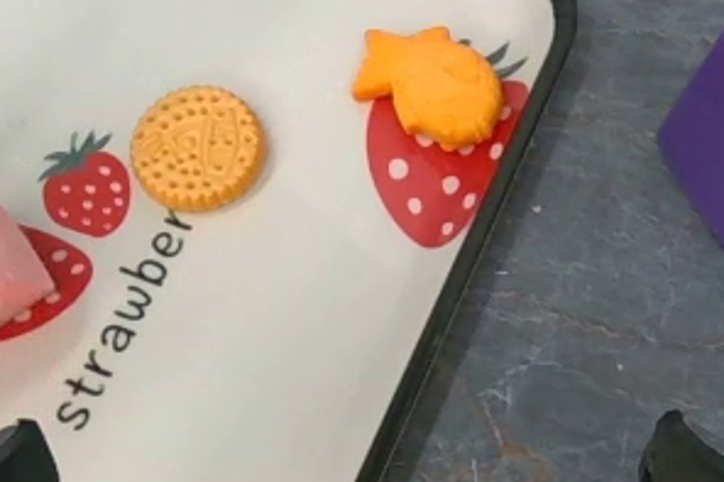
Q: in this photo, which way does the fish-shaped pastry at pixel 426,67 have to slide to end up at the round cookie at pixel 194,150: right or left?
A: Left.
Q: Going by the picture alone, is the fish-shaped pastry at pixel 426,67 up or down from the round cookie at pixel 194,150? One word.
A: Up.
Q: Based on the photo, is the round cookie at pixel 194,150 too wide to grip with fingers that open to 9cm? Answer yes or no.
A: No.
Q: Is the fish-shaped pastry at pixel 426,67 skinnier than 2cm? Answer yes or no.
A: No.
